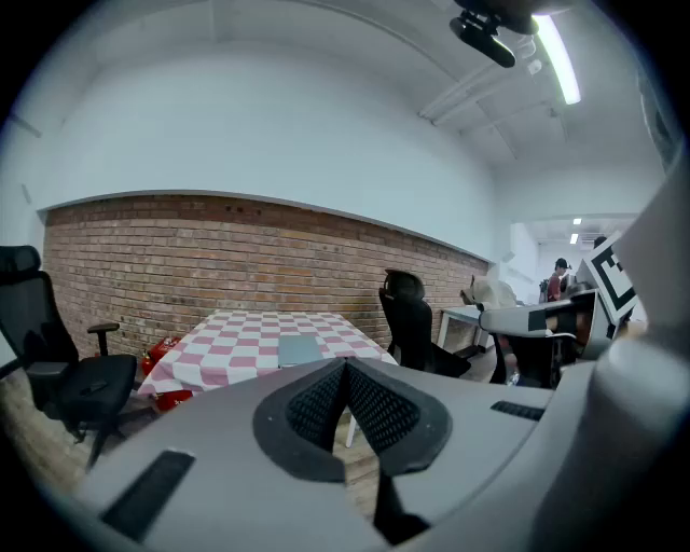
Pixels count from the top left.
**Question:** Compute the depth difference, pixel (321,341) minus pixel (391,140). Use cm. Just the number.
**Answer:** -40.2

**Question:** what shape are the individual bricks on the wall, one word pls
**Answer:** Rectangular

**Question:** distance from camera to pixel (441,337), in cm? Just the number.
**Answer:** 166.4

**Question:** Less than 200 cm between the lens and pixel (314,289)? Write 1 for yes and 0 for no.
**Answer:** 1

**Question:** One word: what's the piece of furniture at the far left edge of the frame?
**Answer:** Chair

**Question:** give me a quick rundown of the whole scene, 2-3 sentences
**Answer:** Fisheye view of an office or lab-type room with a brick lower wall and white paint above it. A table with a pink and white checkered cloth stands against the wall with black office chairs on both sides, and the gripper's dark textured fingers are in the foreground. On the right there are desks, a black and white marker and a person in the background.

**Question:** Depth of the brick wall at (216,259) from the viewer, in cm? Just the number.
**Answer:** 82.6

